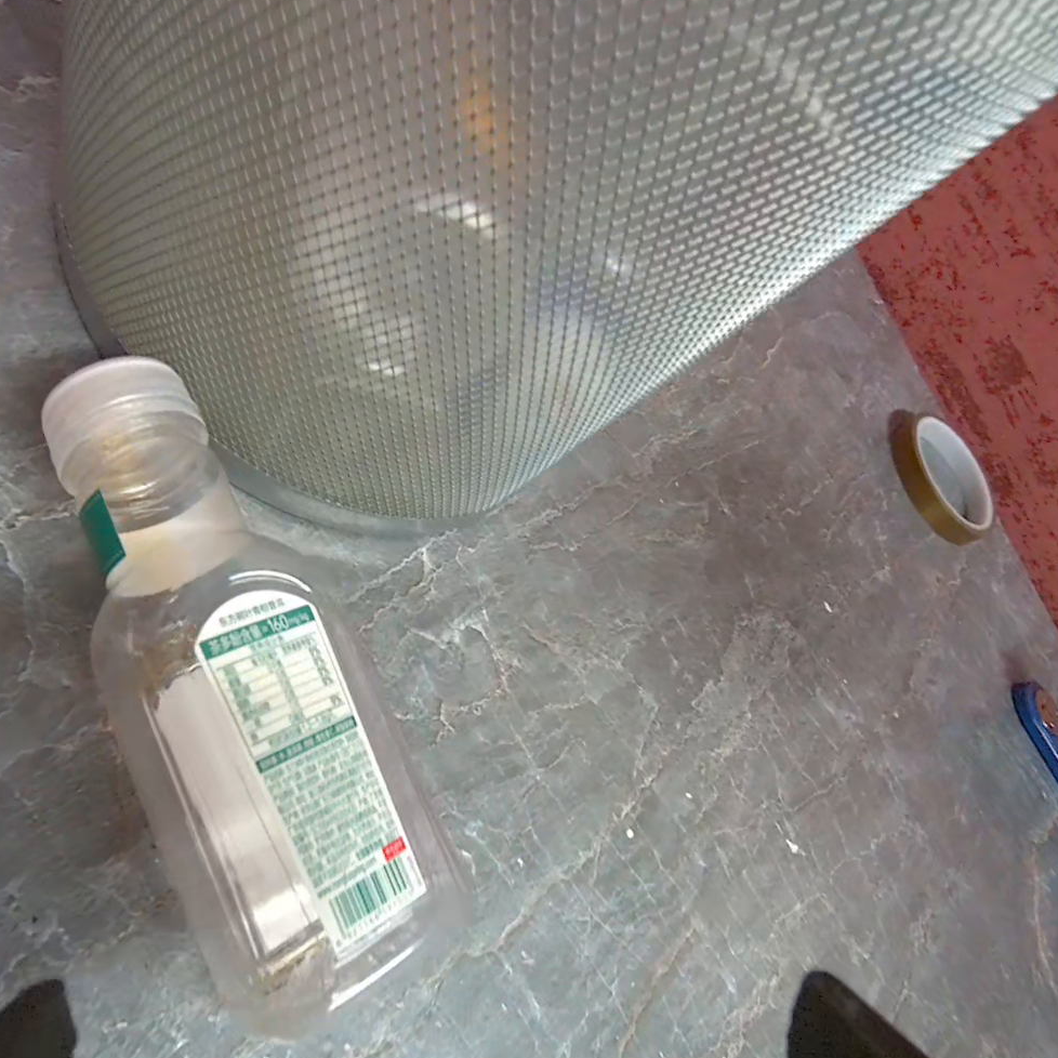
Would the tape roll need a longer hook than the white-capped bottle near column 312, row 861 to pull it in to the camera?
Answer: yes
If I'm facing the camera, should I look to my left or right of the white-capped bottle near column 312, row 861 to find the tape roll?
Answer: left
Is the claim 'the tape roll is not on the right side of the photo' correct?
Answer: no
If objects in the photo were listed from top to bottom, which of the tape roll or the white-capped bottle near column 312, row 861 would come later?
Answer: the white-capped bottle
